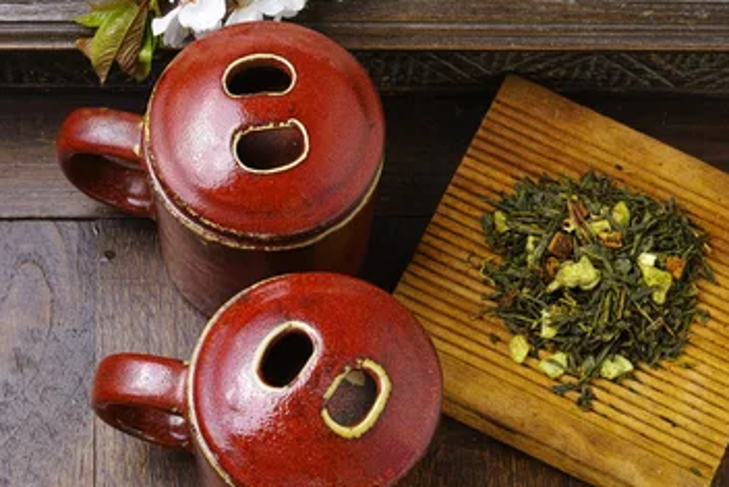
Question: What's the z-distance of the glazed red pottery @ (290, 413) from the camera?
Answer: The estimated depth of the glazed red pottery @ (290, 413) from the camera is 75.6cm.

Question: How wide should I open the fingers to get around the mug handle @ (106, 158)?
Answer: The width across the mug handle @ (106, 158) works out to 3.2cm.

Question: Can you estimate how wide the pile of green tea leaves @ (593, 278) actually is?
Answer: For the pile of green tea leaves @ (593, 278), the width is 8.2cm.

